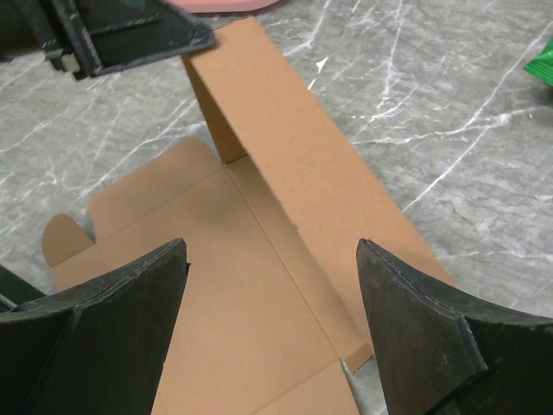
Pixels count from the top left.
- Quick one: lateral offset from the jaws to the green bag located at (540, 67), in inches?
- Just about 10.2in right.
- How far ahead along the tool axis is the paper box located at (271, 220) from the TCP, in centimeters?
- Roughly 15.7cm.
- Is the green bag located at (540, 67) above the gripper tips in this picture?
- Yes.
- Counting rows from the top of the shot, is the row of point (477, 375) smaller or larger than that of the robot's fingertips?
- The row number is larger for point (477, 375).
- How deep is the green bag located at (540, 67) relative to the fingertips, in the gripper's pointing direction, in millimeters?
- Something like 241mm.
